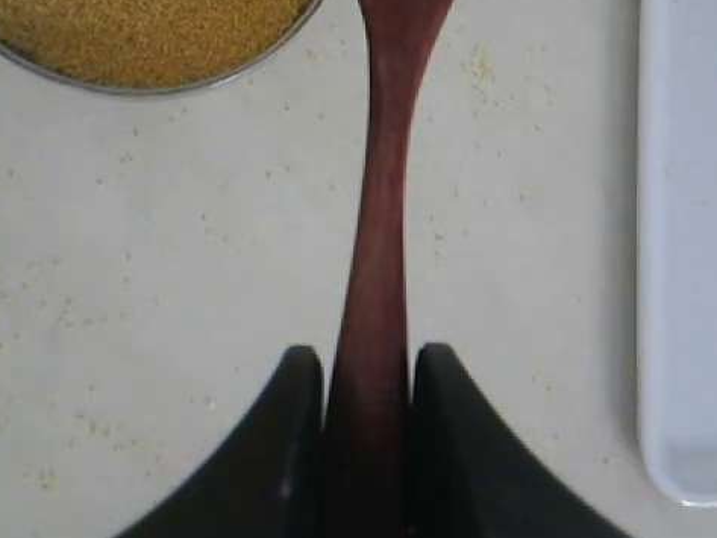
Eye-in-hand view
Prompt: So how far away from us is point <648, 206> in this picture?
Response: 0.333 m

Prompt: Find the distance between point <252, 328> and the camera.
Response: 0.308 m

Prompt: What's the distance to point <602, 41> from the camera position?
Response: 0.330 m

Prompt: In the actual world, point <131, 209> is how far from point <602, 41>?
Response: 0.218 m

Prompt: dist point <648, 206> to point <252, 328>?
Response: 0.182 m

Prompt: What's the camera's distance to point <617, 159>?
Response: 0.336 m

